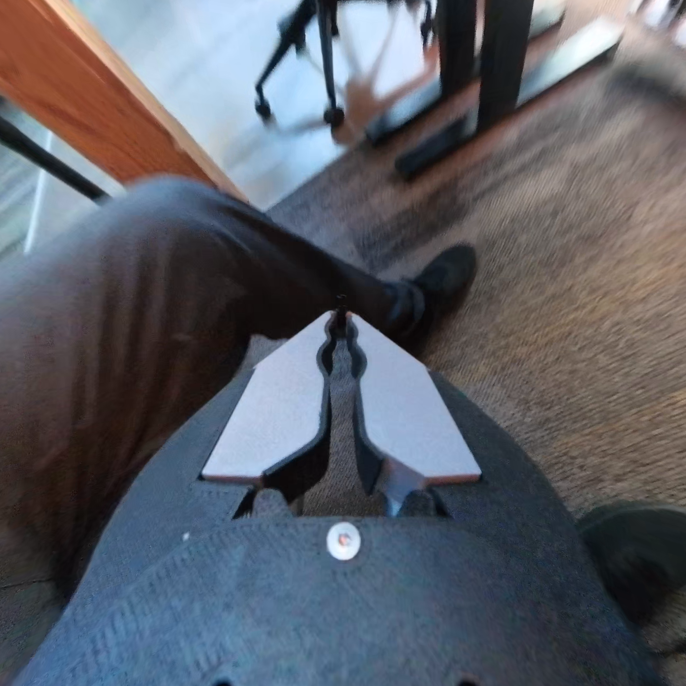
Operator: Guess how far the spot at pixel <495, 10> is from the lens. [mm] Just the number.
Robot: 577
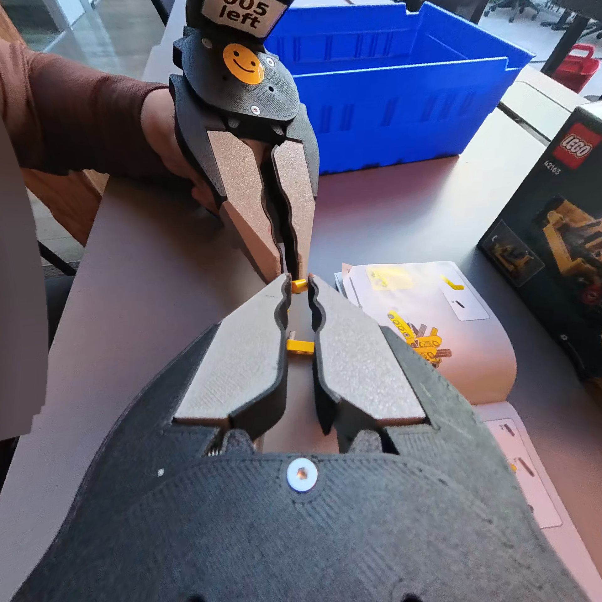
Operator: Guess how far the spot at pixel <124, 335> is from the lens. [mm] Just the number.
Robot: 197
